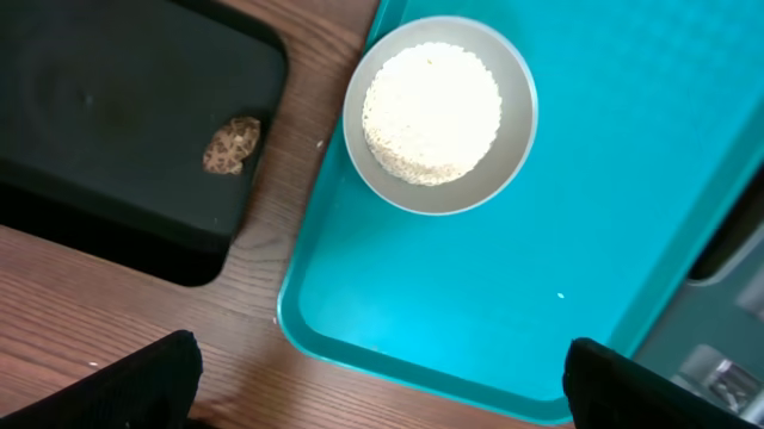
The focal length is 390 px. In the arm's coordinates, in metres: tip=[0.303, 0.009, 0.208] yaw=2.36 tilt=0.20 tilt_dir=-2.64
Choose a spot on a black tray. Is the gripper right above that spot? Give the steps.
Black tray: pixel (131, 73)
Where the gripper would land: (366, 188)
Gap right in the image ~ -0.162 m
Gap up in the image ~ 0.083 m
Image right, in the arm's axes = (cos(yaw), sin(yaw)) = (cos(2.36), sin(2.36)) = (-0.710, 0.704)
Image up, in the arm's axes = (-sin(yaw), cos(yaw)) = (-0.704, -0.710)
Move = gap right * image right + gap up * image up = -0.162 * (-0.710, 0.704) + 0.083 * (-0.704, -0.710) = (0.057, -0.173) m
Target = tip + move = (0.303, 0.009) + (0.057, -0.173) = (0.360, -0.164) m
Length of the move = sqrt(0.057**2 + (-0.173)**2) = 0.182 m
Lined up (within 0.02 m)? 0.182 >= 0.02, so no
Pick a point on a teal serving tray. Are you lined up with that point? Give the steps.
Teal serving tray: pixel (444, 303)
Where the gripper would land: (366, 188)
Gap right in the image ~ 0.066 m
Gap up in the image ~ -0.098 m
Image right, in the arm's axes = (cos(yaw), sin(yaw)) = (cos(2.36), sin(2.36)) = (-0.710, 0.704)
Image up, in the arm's axes = (-sin(yaw), cos(yaw)) = (-0.704, -0.710)
Move = gap right * image right + gap up * image up = 0.066 * (-0.710, 0.704) + (-0.098) * (-0.704, -0.710) = (0.022, 0.116) m
Target = tip + move = (0.303, 0.009) + (0.022, 0.116) = (0.325, 0.125) m
Length of the move = sqrt(0.022**2 + 0.116**2) = 0.118 m
Lined up (within 0.02 m)? 0.118 >= 0.02, so no
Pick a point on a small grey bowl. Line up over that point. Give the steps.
Small grey bowl: pixel (447, 198)
Where the gripper would land: (366, 188)
Gap right in the image ~ 0.057 m
Gap up in the image ~ -0.002 m
Image right, in the arm's axes = (cos(yaw), sin(yaw)) = (cos(2.36), sin(2.36)) = (-0.710, 0.704)
Image up, in the arm's axes = (-sin(yaw), cos(yaw)) = (-0.704, -0.710)
Move = gap right * image right + gap up * image up = 0.057 * (-0.710, 0.704) + (-0.002) * (-0.704, -0.710) = (-0.039, 0.042) m
Target = tip + move = (0.303, 0.009) + (-0.039, 0.042) = (0.264, 0.051) m
Length of the move = sqrt((-0.039)**2 + 0.042**2) = 0.057 m
Lined up before moving (within 0.02 m)? 0.057 >= 0.02, so no
